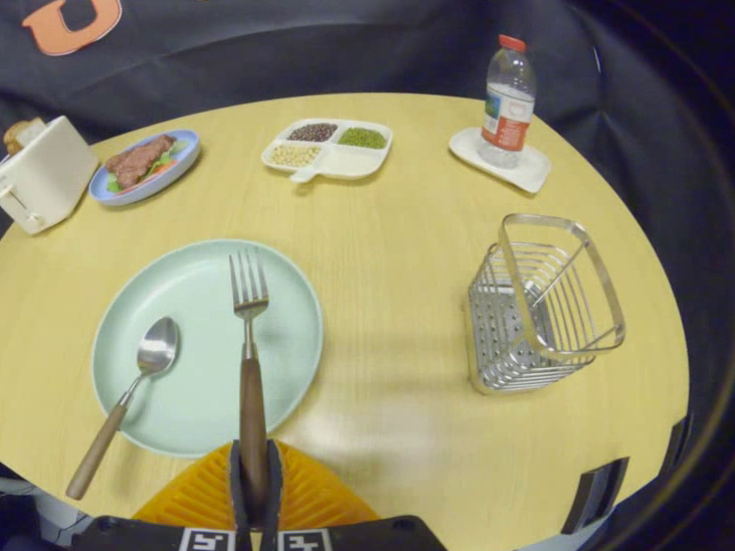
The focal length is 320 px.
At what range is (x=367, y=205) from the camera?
352 millimetres

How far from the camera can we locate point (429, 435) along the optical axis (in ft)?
0.661

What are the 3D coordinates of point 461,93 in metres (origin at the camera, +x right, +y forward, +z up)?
(0.292, 0.690, 0.537)

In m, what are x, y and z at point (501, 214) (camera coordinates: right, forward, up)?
(0.161, 0.350, 0.081)

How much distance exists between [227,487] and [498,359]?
16.8 centimetres

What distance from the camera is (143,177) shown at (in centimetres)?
38.9

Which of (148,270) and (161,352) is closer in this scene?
(161,352)

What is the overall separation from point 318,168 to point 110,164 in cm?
36.7

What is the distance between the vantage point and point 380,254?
1.011 feet

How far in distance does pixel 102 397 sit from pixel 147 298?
12.1 cm

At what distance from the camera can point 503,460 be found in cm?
18.5

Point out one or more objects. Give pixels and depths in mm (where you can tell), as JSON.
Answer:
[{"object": "table", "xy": [399, 234], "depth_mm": 325}, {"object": "small white tray", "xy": [530, 173]}, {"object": "fork", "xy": [250, 355]}, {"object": "plate", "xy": [205, 347], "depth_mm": 235}]

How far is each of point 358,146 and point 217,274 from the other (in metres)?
0.279

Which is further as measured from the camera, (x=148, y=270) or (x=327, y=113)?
(x=327, y=113)

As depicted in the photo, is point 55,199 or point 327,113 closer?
point 55,199

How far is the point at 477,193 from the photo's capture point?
0.371 m

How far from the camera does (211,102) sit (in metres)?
0.642

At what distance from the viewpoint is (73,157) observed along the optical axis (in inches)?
14.20
